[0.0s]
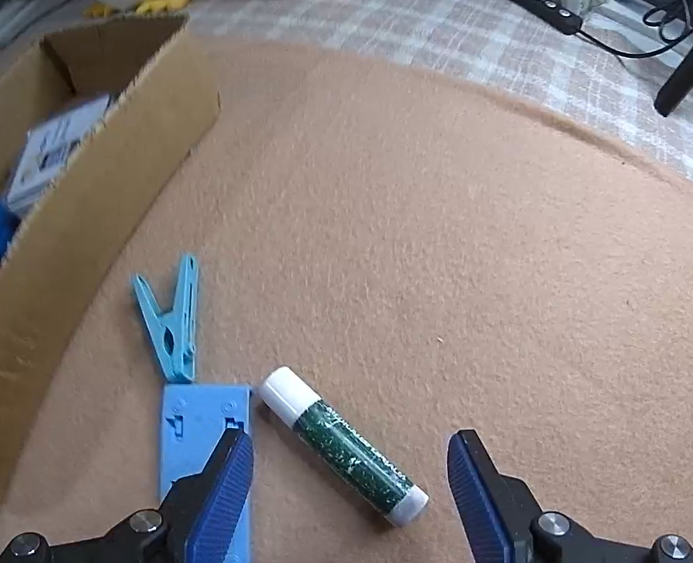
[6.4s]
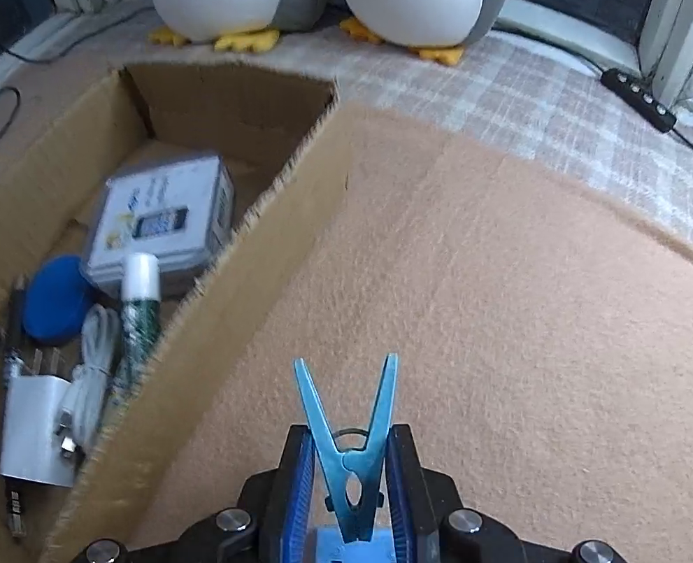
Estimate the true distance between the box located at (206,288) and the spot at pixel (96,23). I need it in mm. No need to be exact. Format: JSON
{"answer_mm": 581}
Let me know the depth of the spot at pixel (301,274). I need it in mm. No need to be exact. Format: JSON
{"answer_mm": 203}
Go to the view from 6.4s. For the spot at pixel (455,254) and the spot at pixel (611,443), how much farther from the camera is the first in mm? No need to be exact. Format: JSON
{"answer_mm": 53}
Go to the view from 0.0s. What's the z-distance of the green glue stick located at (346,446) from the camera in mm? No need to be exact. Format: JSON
{"answer_mm": 136}
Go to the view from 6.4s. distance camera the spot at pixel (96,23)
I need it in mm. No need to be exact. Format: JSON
{"answer_mm": 451}
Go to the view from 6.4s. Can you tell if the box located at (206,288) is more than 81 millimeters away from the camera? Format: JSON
{"answer": true}
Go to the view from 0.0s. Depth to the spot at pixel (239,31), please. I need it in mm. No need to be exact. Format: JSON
{"answer_mm": 278}
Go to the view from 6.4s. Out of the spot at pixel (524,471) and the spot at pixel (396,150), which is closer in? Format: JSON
{"answer": "spot at pixel (524,471)"}
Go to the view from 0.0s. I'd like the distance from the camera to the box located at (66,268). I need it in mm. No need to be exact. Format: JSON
{"answer_mm": 157}
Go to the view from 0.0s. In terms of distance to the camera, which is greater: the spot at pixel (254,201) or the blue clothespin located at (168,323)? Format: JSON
{"answer": "spot at pixel (254,201)"}
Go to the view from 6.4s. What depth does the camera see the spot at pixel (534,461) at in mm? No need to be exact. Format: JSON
{"answer_mm": 151}
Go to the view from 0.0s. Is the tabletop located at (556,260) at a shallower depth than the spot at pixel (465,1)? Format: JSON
{"answer": true}
